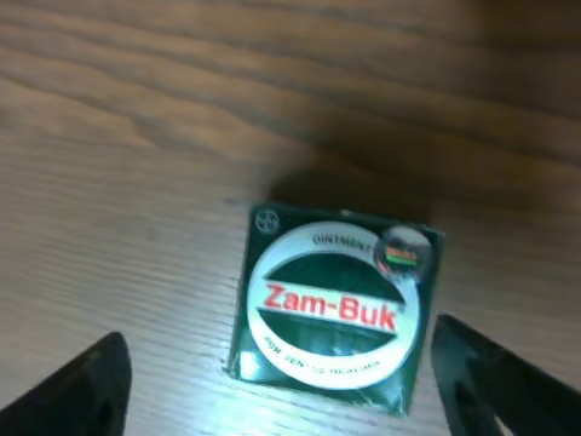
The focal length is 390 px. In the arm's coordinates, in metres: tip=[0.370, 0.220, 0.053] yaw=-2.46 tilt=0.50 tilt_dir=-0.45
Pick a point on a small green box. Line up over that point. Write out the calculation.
Small green box: at (339, 271)
Where the gripper would land: (292, 324)
Offset right in the image ≈ 0.014 m
Offset up in the image ≈ 0.018 m
Image right, in the arm's axes = (cos(yaw), sin(yaw)) = (cos(-2.46), sin(-2.46)) = (-0.777, -0.630)
Image up, in the arm's axes = (-sin(yaw), cos(yaw)) = (0.630, -0.777)
Move = offset right × image right + offset up × image up = 0.014 × (-0.777, -0.630) + 0.018 × (0.630, -0.777) = (0.000, -0.023) m
Target = tip + move = (0.370, 0.220) + (0.000, -0.023) = (0.370, 0.197) m
Length of the move = √(0.000² + (-0.023)²) = 0.023 m
Lined up to begin with (within 0.02 m)? 0.023 ≥ 0.02, so no
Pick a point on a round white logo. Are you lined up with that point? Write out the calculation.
Round white logo: at (356, 371)
Where the gripper would land: (292, 324)
Offset right in the image ≈ 0.021 m
Offset up in the image ≈ -0.014 m
Image right, in the arm's axes = (cos(yaw), sin(yaw)) = (cos(-2.46), sin(-2.46)) = (-0.777, -0.630)
Image up, in the arm's axes = (-sin(yaw), cos(yaw)) = (0.630, -0.777)
Move = offset right × image right + offset up × image up = 0.021 × (-0.777, -0.630) + (-0.014) × (0.630, -0.777) = (-0.025, -0.002) m
Target = tip + move = (0.370, 0.220) + (-0.025, -0.002) = (0.345, 0.218) m
Length of the move = √((-0.025)² + (-0.002)²) = 0.025 m
Lined up (within 0.02 m)? 0.025 ≥ 0.02, so no
